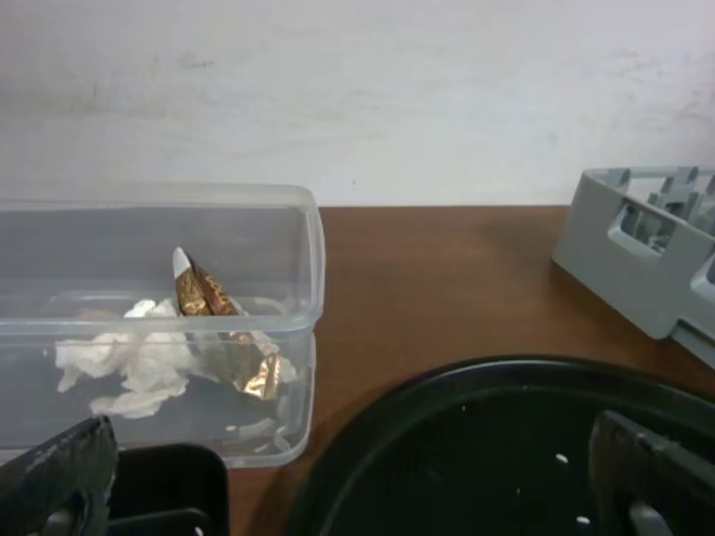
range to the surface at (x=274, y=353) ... 25.1 cm
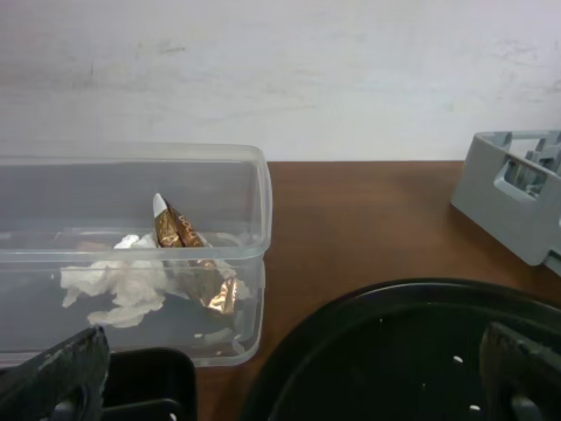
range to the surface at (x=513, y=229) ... 42.9 cm
